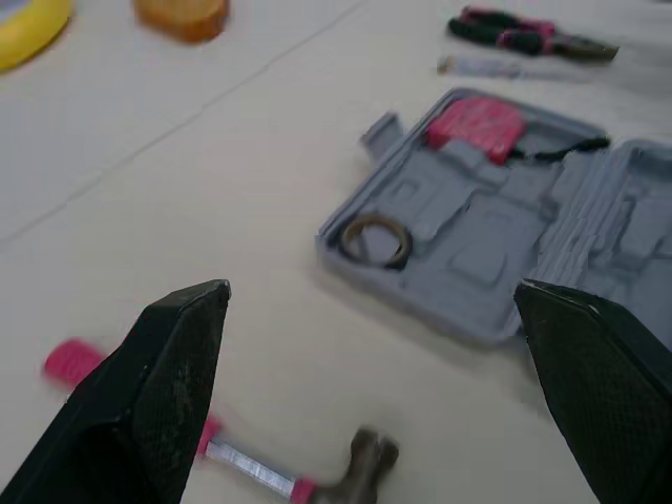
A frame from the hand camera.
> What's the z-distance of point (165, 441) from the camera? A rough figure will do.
approximately 6 centimeters
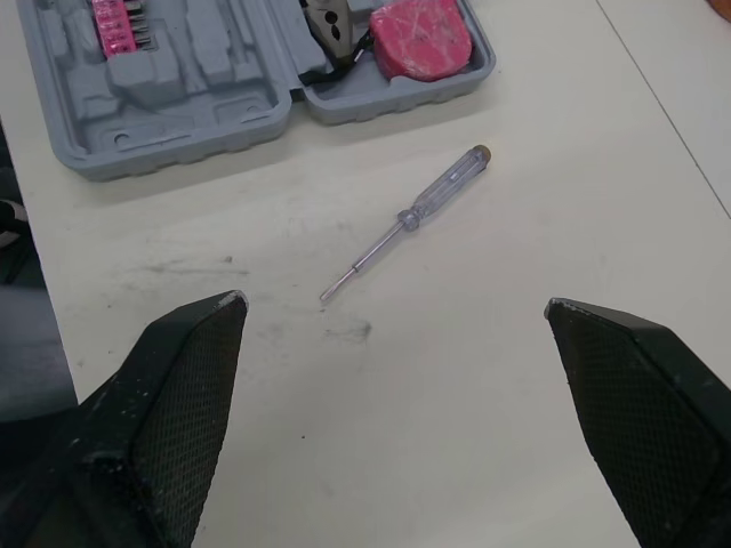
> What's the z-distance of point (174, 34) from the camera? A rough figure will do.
approximately 23 centimeters
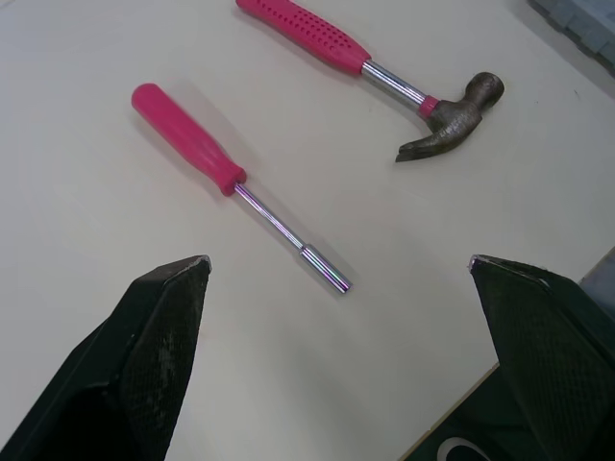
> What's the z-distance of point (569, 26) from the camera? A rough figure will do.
approximately 23 centimeters
